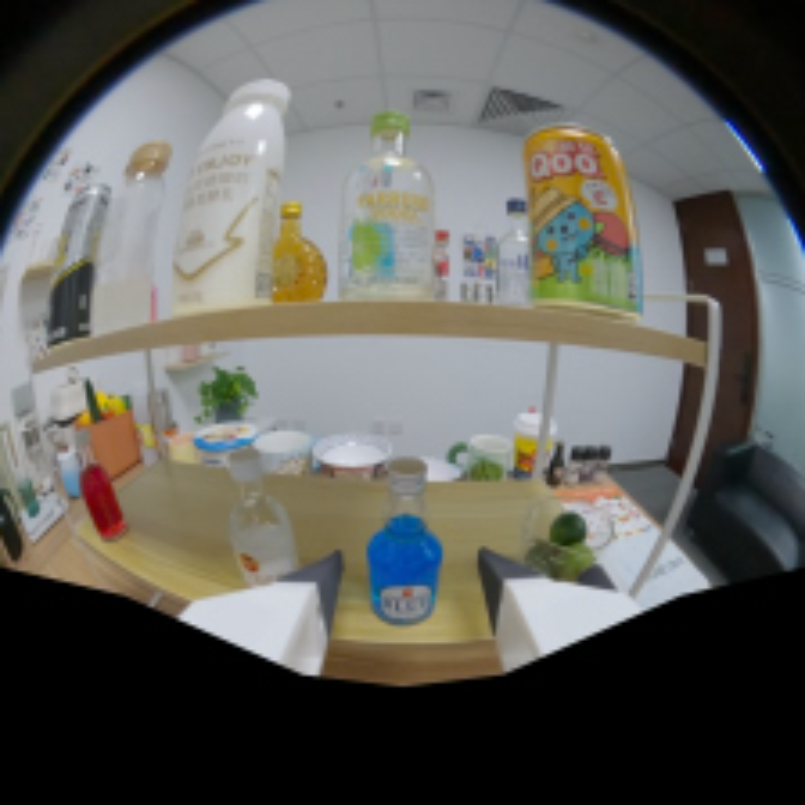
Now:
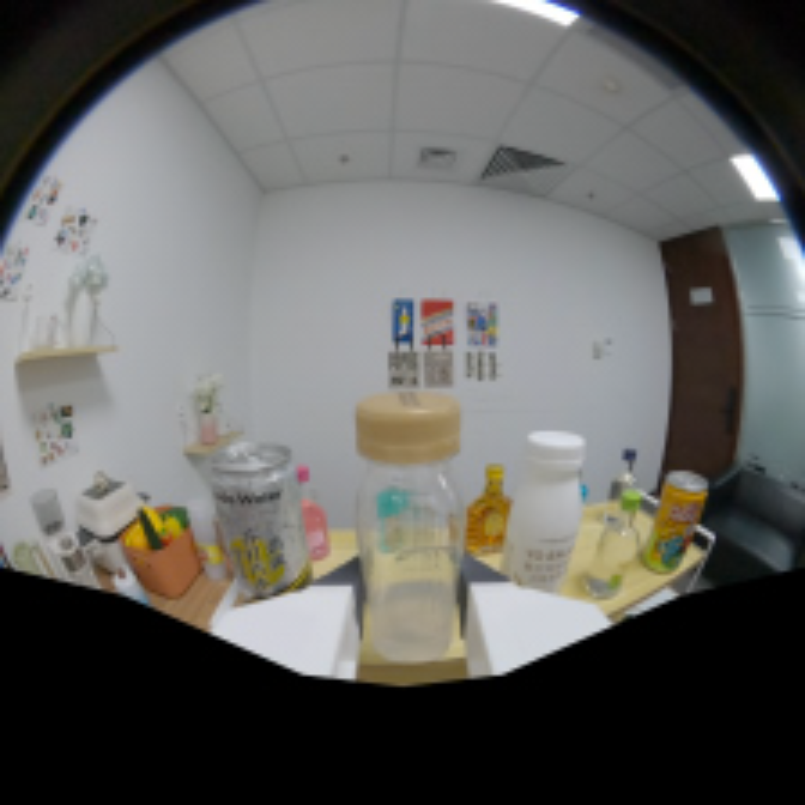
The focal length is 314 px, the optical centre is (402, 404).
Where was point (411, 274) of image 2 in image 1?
hidden
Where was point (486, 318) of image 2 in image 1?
[483, 249]
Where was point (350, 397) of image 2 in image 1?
hidden
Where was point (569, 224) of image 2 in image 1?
hidden
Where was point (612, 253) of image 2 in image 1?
hidden
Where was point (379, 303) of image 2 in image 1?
hidden
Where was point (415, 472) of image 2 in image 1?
moved
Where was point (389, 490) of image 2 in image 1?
moved
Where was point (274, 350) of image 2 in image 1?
hidden
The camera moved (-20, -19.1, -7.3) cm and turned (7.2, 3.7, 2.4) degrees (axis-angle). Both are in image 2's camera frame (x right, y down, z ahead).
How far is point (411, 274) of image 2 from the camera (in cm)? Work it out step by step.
In image 1: hidden, so can't triangulate
Depth by eye ≈ 192.1 cm
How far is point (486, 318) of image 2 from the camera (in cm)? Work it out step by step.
In image 1: (483, 249)
Lens distortion: too large to triangulate
Depth by eye ≈ 198.4 cm
